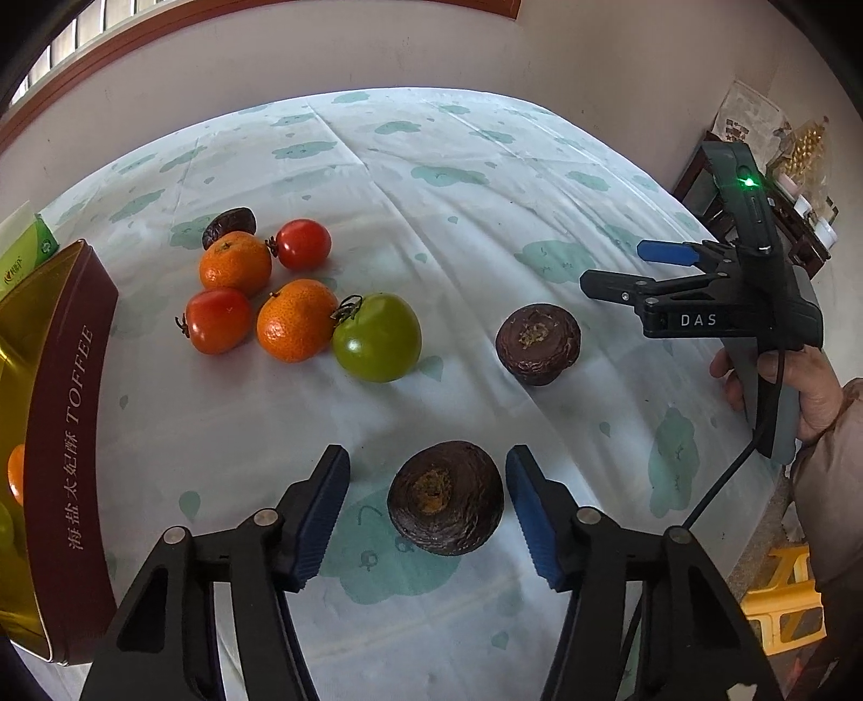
Is the green tomato at (378, 337) too big across to fit between gripper fingers set to 0.07 metres?
A) Yes B) No
B
Compared to the green tomato at (378, 337), which way vertically is the dark wrinkled fruit at (445, 502) in the image, down or up?
A) down B) up
A
